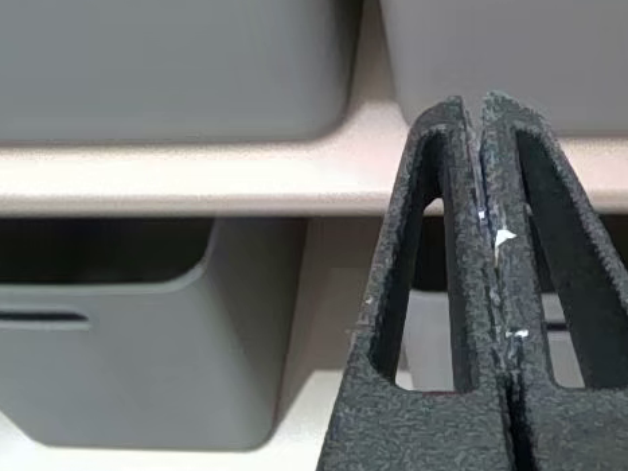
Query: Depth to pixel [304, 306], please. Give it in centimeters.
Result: 86.9 centimeters.
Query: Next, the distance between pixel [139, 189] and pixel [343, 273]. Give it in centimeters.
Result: 42.2 centimeters.
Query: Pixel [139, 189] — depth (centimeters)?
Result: 48.4 centimeters.
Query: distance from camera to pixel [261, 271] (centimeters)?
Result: 71.0 centimeters.
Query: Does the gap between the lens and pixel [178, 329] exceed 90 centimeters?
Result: No.
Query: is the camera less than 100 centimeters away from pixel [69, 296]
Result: Yes.
